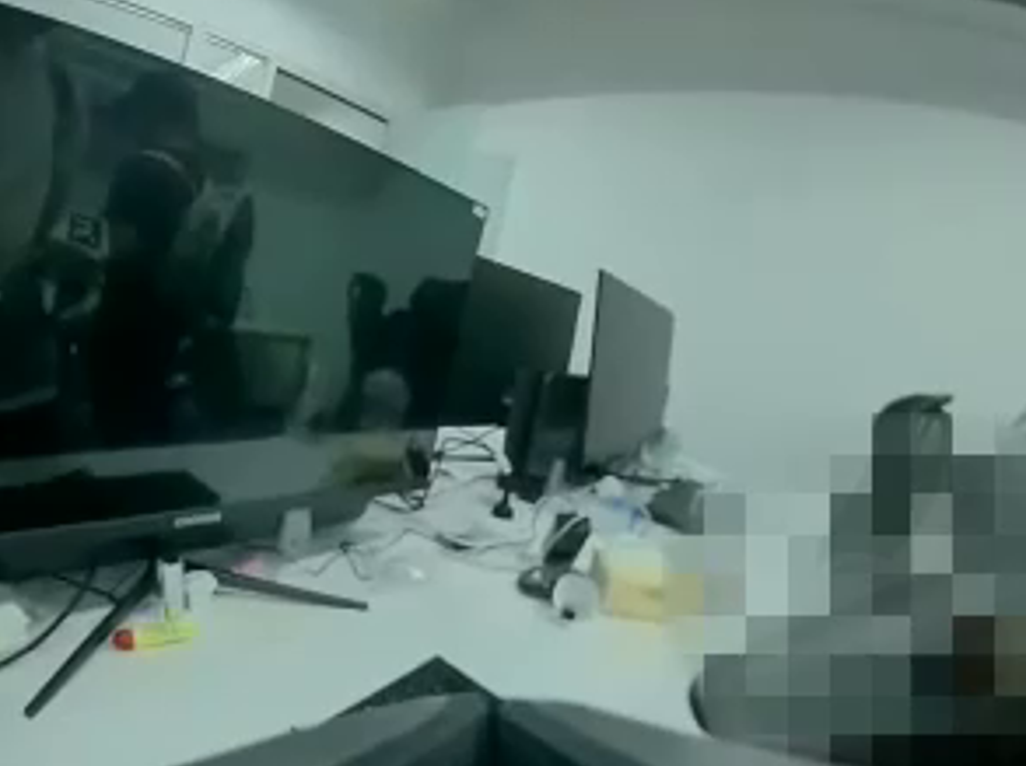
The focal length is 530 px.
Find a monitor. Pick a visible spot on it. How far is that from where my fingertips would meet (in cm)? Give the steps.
Where the fingertips would meet: pixel (520, 684), depth ≈ 11.0 cm
Monitor: pixel (632, 337), depth ≈ 112.3 cm
Ahead = object depth - fingertip depth = 112.3 - 11.0 = 101.3 cm
Right of the fingertips ≈ 31.6 cm
Down from the fingertips ≈ -28.3 cm
Total distance = sqrt(ahead^2 + right^2 + down^2) = sqrt(101.3^2 + 31.6^2 + (-28.3)^2) = 109.8 cm
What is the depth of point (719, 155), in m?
2.395
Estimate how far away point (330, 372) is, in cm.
50.8
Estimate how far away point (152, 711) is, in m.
0.336
